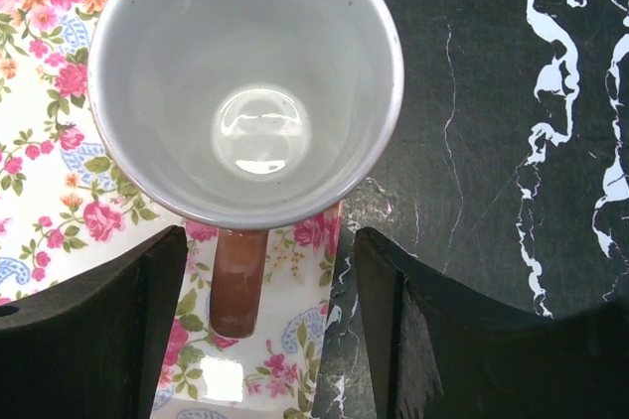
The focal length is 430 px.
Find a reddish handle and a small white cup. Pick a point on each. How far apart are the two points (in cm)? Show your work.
Reddish handle: at (240, 247), depth: about 13.2 cm
Small white cup: at (246, 62), depth: about 15.0 cm
Gap in the image plane: about 6.2 cm
Depth gap = 15.0 - 13.2 = 1.8 cm
Distance = sqrt(gap in the image plane^2 + depth gap^2) = sqrt(6.2^2 + 1.8^2) = 6.5 cm
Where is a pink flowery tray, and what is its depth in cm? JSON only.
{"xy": [12, 206], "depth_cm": 21.2}
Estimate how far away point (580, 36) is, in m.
0.219
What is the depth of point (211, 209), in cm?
10.5
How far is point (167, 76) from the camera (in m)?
0.130
